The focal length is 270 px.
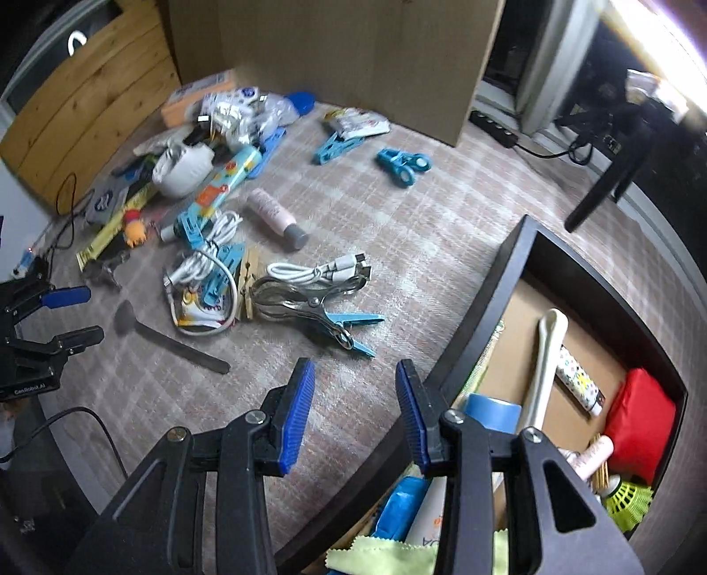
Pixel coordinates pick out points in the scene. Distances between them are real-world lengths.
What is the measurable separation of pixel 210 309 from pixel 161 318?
61 millimetres

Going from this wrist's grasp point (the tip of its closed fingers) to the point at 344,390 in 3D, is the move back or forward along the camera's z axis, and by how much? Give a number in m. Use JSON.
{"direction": "forward", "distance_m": 0.045}

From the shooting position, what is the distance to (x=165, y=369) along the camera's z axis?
0.181m

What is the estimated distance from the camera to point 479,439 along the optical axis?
6.4 centimetres

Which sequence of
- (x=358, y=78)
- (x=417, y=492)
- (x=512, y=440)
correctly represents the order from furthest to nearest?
(x=358, y=78) > (x=417, y=492) > (x=512, y=440)

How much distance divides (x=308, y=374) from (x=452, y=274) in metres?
0.137

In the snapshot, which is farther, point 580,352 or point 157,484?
point 580,352

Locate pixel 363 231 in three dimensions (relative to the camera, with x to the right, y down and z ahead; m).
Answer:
(0.007, -0.050, 0.210)

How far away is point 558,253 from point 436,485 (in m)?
0.179

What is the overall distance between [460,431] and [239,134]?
28.7cm

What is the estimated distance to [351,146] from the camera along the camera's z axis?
238mm

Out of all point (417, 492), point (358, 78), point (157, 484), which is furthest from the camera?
point (358, 78)

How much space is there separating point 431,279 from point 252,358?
143mm

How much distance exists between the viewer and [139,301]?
202 millimetres

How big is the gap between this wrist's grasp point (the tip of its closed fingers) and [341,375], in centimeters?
5.2

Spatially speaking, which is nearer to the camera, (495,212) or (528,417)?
(528,417)

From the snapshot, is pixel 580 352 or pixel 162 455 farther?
pixel 580 352

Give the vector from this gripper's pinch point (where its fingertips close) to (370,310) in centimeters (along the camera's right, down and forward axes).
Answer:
(1.0, -2.6, 6.1)

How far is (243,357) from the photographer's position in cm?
18.4

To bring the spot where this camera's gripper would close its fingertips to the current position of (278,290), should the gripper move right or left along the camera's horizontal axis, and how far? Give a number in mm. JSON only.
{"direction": "left", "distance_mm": 52}

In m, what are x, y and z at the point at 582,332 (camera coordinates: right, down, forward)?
(0.196, 0.032, 0.171)

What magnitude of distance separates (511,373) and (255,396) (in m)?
0.186

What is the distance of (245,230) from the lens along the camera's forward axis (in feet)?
0.711

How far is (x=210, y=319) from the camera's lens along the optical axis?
184 mm

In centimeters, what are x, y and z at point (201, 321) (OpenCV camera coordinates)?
(-11.6, 2.0, 18.3)

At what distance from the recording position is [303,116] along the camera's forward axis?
0.871 ft

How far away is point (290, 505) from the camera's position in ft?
0.484
